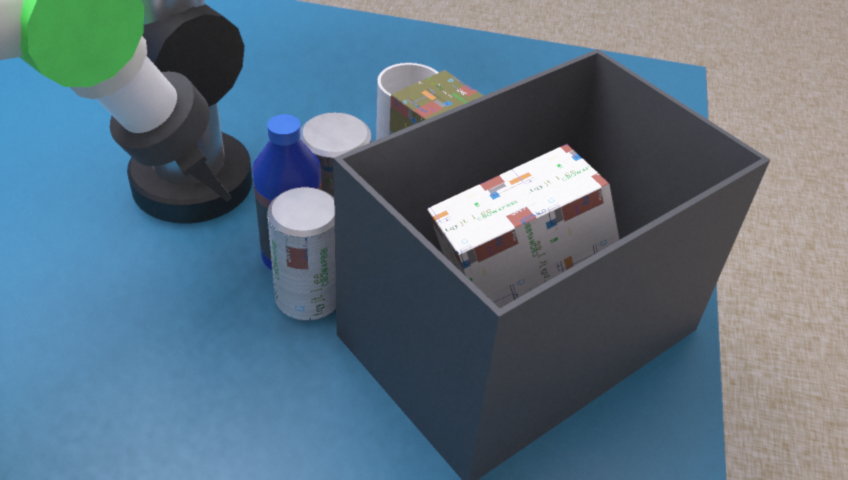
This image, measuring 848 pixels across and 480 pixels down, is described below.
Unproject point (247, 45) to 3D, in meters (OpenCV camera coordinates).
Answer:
(-0.245, -0.270, 1.190)

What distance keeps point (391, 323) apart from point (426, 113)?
0.666 ft

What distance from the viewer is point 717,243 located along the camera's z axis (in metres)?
0.753

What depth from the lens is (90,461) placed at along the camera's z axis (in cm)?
72.0

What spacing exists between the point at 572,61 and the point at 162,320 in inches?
18.25

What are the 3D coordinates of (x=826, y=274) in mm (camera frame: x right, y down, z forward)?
(936, 80, 1997)

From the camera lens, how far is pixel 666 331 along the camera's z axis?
80.9cm

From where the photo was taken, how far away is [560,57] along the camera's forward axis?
1.216 metres

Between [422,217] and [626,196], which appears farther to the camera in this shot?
[626,196]

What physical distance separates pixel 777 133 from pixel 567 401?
1895 millimetres

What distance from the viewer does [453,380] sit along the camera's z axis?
665 mm

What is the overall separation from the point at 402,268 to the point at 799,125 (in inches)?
82.35

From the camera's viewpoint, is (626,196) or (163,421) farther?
(626,196)

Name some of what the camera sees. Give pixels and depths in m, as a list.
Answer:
- can [303, 253]: 0.774 m

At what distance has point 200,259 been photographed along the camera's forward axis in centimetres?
89.4

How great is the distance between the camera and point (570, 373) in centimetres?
71.7

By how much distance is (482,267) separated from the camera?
0.668m

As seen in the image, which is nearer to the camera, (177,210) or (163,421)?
(163,421)
